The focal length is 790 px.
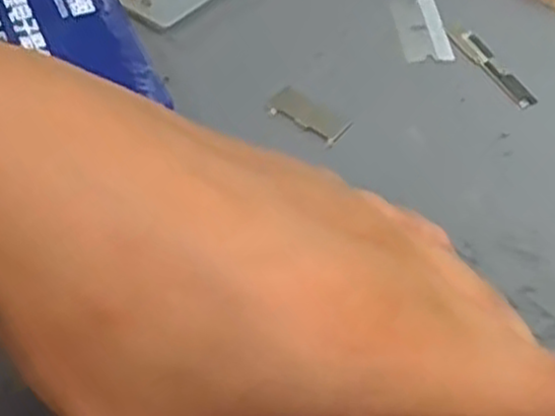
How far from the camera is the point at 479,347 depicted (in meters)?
0.146

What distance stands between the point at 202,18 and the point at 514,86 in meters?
0.122

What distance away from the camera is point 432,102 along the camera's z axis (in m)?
0.287

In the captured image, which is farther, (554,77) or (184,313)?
(554,77)

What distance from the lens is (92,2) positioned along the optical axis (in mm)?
286

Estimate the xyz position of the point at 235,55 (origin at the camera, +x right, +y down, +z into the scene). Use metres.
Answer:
(-0.015, -0.057, 0.297)

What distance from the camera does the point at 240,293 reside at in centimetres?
13.6

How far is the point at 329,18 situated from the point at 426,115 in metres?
0.061

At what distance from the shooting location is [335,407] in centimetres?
13.7

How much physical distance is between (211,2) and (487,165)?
4.90 inches

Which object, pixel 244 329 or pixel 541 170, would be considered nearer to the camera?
pixel 244 329

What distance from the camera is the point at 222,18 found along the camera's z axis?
1.012ft

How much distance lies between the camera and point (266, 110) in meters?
0.281

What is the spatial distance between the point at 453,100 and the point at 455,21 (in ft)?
0.146

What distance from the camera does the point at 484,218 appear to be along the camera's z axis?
256 millimetres

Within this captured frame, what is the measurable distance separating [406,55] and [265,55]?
0.177 ft

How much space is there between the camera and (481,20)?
32.0 cm

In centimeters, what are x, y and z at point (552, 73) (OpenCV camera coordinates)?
(10.7, -5.2, 30.3)

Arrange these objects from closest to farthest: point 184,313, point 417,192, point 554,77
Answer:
point 184,313 < point 417,192 < point 554,77

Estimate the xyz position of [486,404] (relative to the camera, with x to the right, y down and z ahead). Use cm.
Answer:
(3.8, 3.6, 14.2)

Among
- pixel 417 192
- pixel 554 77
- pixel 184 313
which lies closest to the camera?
pixel 184 313

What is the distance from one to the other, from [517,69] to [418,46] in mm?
40
